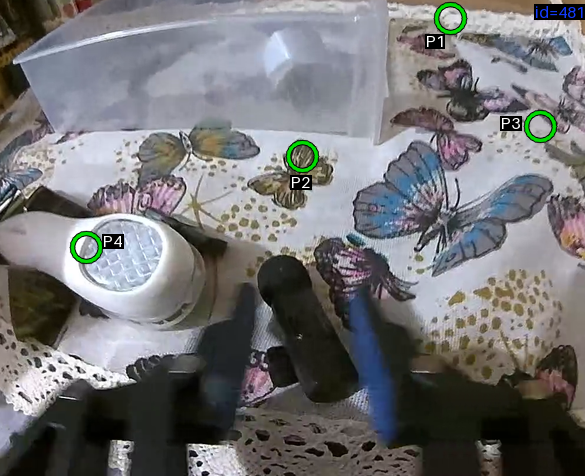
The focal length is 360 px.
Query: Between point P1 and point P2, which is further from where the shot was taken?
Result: The more distant is point P1.
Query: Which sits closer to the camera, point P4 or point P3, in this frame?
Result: Point P4, by the look of it.
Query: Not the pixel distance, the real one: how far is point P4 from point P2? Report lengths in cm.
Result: Roughly 11.8 centimetres.
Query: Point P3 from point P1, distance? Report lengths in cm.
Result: I get 18.1 centimetres.
